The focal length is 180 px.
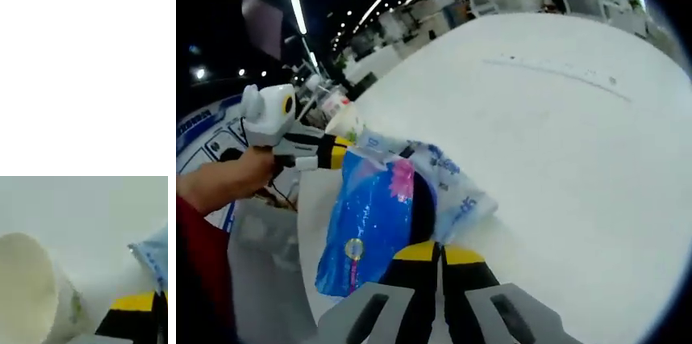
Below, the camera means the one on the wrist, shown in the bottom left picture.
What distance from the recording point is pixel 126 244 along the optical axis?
17.1 cm

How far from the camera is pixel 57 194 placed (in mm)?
224

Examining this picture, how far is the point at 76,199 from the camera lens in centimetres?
21.1

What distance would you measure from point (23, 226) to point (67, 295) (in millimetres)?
140

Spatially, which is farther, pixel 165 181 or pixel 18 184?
pixel 18 184

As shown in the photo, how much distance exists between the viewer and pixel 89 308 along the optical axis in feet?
0.533

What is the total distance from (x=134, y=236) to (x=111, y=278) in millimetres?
47

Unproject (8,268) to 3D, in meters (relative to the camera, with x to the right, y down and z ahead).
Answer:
(-0.051, 0.008, 0.114)

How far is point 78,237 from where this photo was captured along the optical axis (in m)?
0.191

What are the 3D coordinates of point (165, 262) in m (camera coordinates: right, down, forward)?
(0.062, 0.003, 0.133)

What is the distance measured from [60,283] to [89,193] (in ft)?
0.454

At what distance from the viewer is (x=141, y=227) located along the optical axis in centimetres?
17.2

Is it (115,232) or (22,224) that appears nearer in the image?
(115,232)

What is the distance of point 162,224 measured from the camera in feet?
0.544

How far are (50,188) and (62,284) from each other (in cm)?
16.5

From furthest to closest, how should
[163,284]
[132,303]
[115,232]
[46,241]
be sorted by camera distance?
1. [46,241]
2. [115,232]
3. [163,284]
4. [132,303]

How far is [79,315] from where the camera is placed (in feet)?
0.446

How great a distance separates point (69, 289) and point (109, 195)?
0.416 feet

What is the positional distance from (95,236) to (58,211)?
0.195 ft

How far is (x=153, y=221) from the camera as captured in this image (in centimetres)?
17.0

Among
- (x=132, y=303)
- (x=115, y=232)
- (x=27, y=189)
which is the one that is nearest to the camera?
(x=132, y=303)

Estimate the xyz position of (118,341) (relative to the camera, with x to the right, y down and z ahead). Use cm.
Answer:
(1.1, 3.5, 7.4)

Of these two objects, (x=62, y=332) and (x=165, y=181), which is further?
(x=165, y=181)
